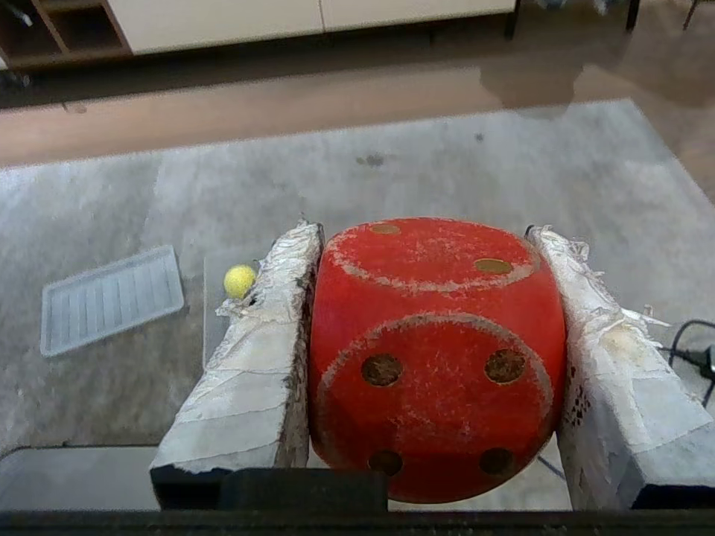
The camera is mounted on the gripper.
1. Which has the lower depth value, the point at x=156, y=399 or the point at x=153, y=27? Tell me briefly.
The point at x=156, y=399 is nearer.
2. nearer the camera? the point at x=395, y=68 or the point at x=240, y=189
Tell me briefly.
The nearer one is the point at x=240, y=189.
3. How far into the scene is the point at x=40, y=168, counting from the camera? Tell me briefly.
Depth: 1.34 m.
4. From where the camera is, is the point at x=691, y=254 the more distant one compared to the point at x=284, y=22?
No
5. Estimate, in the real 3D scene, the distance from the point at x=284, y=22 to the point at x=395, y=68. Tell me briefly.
Looks like 0.36 m.
